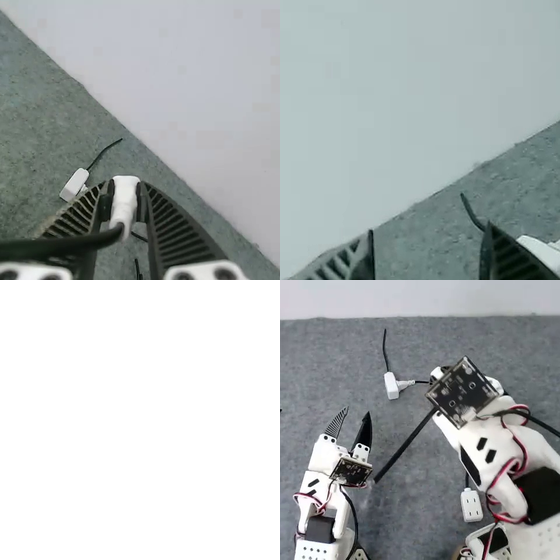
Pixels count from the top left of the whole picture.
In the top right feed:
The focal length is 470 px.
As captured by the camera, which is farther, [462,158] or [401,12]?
[462,158]

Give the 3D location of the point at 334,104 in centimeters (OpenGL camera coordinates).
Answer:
(-8.1, 3.3, -44.3)

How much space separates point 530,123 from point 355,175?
186 millimetres

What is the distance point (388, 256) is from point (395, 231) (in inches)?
1.46

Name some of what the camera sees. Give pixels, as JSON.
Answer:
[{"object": "white power plug", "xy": [553, 257]}]

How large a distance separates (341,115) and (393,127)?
52 millimetres

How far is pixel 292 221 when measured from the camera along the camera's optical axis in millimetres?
465

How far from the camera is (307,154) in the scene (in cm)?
45.1

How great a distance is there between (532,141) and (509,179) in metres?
0.06

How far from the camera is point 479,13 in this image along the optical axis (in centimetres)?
44.3

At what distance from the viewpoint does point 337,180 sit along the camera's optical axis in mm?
462

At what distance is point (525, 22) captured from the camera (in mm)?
452

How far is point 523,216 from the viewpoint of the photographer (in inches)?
14.70

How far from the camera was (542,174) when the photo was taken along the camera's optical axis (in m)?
0.41

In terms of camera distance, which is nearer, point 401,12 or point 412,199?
point 401,12

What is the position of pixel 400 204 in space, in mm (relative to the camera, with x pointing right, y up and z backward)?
(-20, -67, -479)

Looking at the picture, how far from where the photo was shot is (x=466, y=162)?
0.48 m
